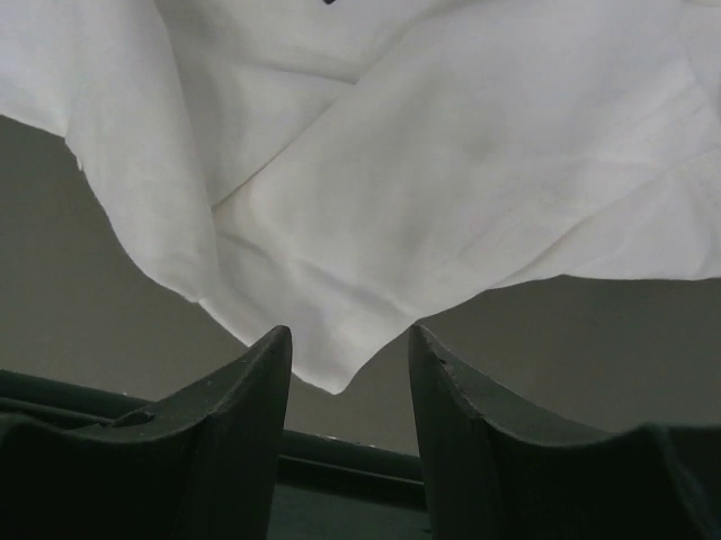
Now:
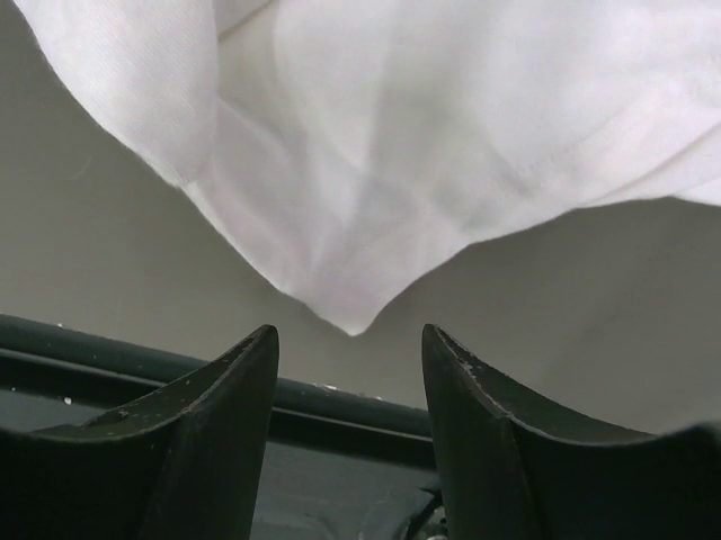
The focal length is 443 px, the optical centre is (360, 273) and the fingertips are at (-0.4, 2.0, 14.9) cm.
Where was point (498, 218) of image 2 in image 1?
[431, 301]
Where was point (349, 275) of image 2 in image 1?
[327, 350]
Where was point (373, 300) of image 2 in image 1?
[348, 366]
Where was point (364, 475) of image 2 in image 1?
[366, 515]
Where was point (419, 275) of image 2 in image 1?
[382, 345]
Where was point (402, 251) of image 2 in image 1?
[366, 329]
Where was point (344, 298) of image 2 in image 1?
[325, 367]
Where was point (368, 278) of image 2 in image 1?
[342, 350]
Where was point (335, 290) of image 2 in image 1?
[317, 361]
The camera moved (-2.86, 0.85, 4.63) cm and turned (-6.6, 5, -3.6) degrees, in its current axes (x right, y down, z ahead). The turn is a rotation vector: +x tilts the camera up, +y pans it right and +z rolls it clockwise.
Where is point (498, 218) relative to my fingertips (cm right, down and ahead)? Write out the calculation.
Match in image 1: (431, 301)
Lens distortion: small
With the camera's turn undone = (431, 301) rotated by (6.6, -5, 3.6) degrees = (391, 253)
Shift in x = 391 − 498 = -107 px
Pixels from centre = 391 − 360 = 31 px
Depth = (focal length × move right − pixels from centre × move ahead) ÷ shift = (443 × (-2.86) − 31 × 4.63) ÷ (-107) = (-1266.98 − 143.53) ÷ (-107) = -1410.51 ÷ (-107) = 13.2 cm
Right of the camera = (x − centre x) × depth ÷ focal length = (498 − 360) × 13.2 ÷ 443 = 4.1 cm
Down from the camera = (y − centre y) × depth ÷ focal length = (218 − 273) × 13.2 ÷ 443 = -1.6 cm
From the fingertips = (right, down, depth) − fingertips = (4.1, -1.6, 13.2) − (-0.4, 2.0, 14.9) = (4.5, -3.6, -1.7) cm
Between the fingers? no
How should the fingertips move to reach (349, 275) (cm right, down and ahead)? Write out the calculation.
Match in image 1: (327, 350)
Lens distortion: small
With the camera's turn undone = (327, 350) rotated by (6.6, -5, 3.6) degrees = (285, 295)
Shift in x = 285 − 349 = -64 px
Pixels from centre = 285 − 360 = -75 px
Depth = (focal length × move right − pixels from centre × move ahead) ÷ shift = (443 × (-2.86) − (-75) × 4.63) ÷ (-64) = (-1266.98 − (-347.25)) ÷ (-64) = -919.73 ÷ (-64) = 14.4 cm
Right of the camera = (x − centre x) × depth ÷ focal length = (349 − 360) × 14.4 ÷ 443 = -0.4 cm
Down from the camera = (y − centre y) × depth ÷ focal length = (275 − 273) × 14.4 ÷ 443 = 0.1 cm
From the fingertips = (right, down, depth) − fingertips = (-0.4, 0.1, 14.4) − (-0.4, 2.0, 14.9) = (0.0, -1.9, -0.5) cm
Between the fingers? maybe
